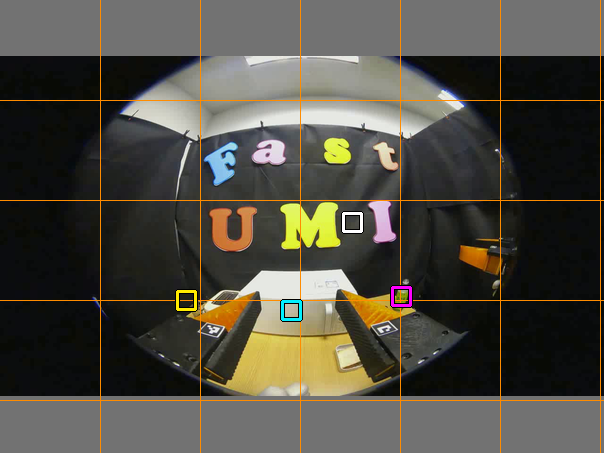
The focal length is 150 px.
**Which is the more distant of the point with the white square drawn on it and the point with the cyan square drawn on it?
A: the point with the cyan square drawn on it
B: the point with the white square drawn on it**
B

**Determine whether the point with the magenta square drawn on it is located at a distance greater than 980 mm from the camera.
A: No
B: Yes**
A

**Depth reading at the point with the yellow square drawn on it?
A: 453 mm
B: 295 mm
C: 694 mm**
C

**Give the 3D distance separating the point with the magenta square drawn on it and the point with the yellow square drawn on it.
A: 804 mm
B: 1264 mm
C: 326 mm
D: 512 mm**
B

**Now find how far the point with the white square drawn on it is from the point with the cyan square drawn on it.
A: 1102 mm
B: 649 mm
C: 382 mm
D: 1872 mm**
B

